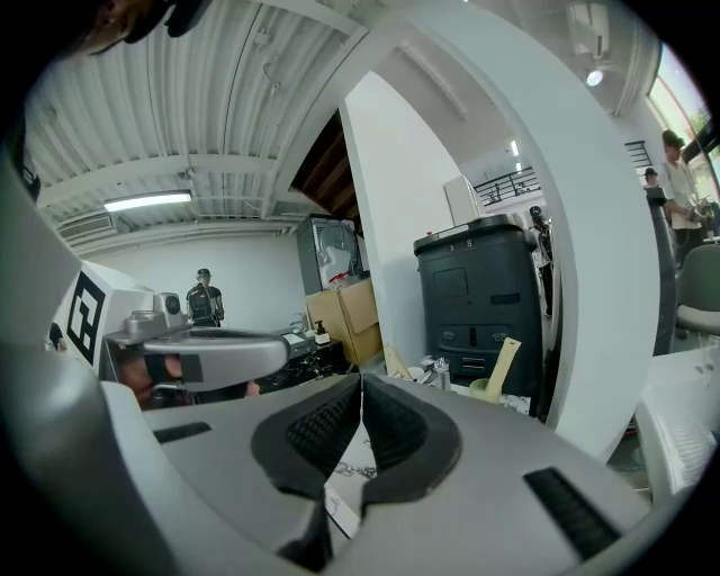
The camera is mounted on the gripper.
Which one's nearer, point (261, 197) or the yellowish cup at pixel (486, 389)?
=> the yellowish cup at pixel (486, 389)
Depth ordering question: point (250, 209) in front of point (407, 195) relative to the camera? True or false?
=> false
Point (451, 182): how much farther than point (467, 349)?
=> 1.01 meters
Determine whether point (351, 326) is positioned at a distance of less than 2 meters from the camera. True or false?
=> true
What distance separates point (324, 242) from the camera?
=> 1.73 meters
What's the distance between point (261, 197) and the yellowish cup at pixel (486, 389)?
=> 3.16 meters
